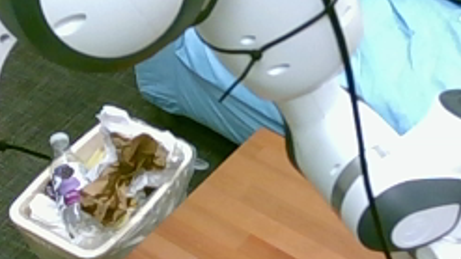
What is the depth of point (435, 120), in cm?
68.9
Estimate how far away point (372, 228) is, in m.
0.67
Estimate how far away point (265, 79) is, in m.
0.50
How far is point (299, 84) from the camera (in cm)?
50.1
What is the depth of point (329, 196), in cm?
71.9
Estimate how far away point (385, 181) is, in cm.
67.0
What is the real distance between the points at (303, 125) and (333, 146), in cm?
3.5
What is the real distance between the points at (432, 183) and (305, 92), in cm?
21.5
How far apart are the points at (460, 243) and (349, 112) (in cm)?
17.4
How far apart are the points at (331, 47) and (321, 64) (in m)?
0.01
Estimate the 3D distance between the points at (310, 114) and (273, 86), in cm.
4.4
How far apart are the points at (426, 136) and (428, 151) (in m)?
0.02
